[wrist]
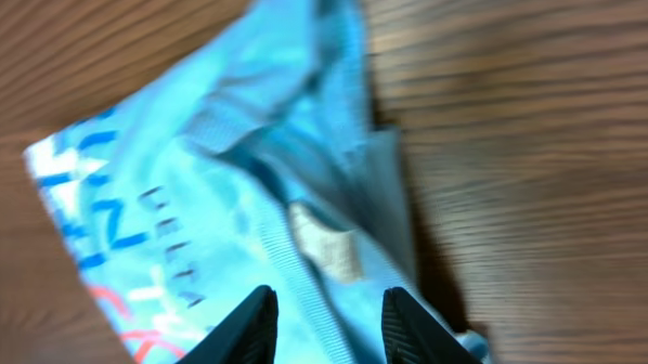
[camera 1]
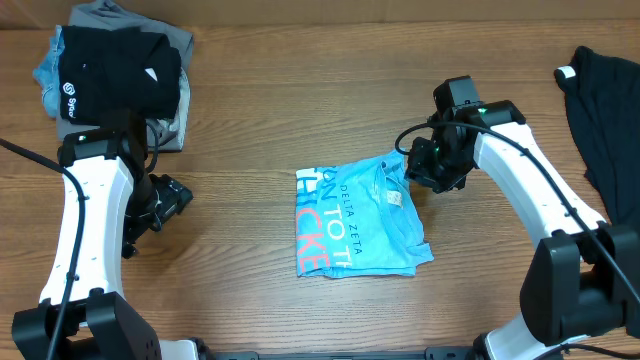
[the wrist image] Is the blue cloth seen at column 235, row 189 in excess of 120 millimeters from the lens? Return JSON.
{"answer": true}
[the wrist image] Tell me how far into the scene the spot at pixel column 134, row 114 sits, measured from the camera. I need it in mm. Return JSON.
{"answer_mm": 190}
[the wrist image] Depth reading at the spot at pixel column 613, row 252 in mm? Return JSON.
{"answer_mm": 156}
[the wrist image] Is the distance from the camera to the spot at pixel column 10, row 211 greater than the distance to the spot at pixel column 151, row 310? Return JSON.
{"answer": true}
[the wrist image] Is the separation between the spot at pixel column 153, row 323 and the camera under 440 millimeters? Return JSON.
{"answer": true}
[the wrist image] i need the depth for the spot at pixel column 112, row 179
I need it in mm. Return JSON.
{"answer_mm": 205}
